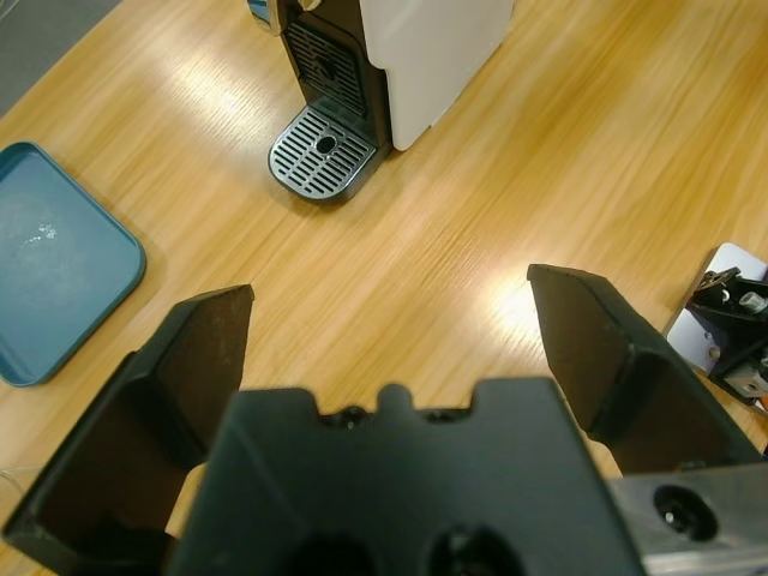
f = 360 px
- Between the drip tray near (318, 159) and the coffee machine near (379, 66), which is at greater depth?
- the drip tray
